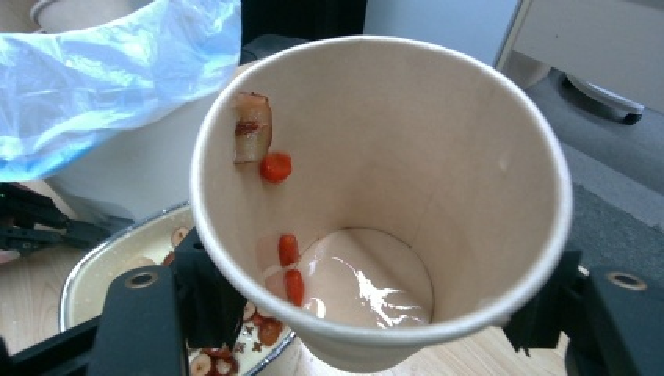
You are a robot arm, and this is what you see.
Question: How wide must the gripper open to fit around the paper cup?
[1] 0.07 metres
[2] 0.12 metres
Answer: [1]

